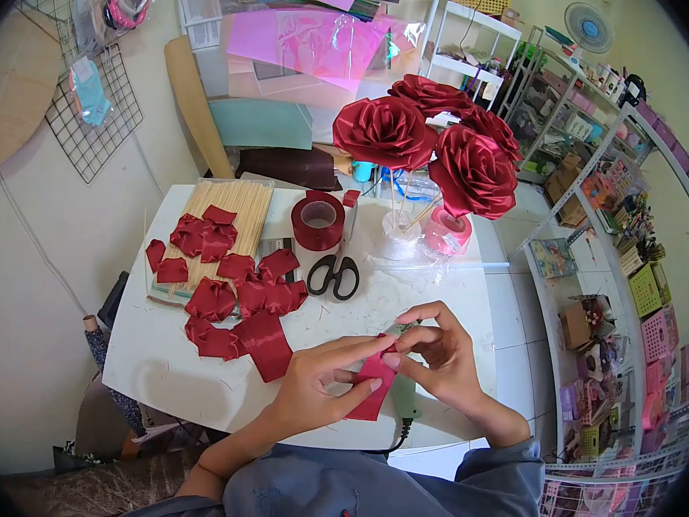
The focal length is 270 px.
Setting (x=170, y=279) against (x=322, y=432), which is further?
(x=170, y=279)

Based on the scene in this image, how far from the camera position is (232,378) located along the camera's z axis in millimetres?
295

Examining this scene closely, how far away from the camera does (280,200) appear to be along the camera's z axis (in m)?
0.444

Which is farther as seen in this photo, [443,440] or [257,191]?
[257,191]

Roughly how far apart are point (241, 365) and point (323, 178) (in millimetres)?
1211

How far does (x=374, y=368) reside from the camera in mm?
220

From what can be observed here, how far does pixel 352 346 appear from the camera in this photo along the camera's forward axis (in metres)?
0.203

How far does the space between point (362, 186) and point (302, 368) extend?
1.321m

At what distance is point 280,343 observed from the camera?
1.047 ft

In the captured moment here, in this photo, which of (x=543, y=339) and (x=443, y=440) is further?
(x=543, y=339)

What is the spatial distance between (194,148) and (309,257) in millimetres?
1107

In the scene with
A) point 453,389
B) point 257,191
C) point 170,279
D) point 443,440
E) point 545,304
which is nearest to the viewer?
point 453,389

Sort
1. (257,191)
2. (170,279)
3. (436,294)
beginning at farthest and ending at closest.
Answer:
(257,191) → (436,294) → (170,279)

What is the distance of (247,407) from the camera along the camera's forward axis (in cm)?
28.1

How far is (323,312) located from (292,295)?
4.8cm

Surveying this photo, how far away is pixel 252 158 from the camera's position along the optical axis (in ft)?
4.364

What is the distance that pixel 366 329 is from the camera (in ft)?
1.142

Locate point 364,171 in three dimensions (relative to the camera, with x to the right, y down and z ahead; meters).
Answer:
(0.113, -0.480, 1.422)

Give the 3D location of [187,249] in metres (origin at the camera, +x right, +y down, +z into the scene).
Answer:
(-0.233, -0.012, 0.347)

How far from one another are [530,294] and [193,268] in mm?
1373

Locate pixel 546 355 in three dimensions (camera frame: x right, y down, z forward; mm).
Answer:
(969, 469, 931)

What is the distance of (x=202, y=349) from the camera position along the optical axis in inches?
11.85

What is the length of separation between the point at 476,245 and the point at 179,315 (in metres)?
0.494
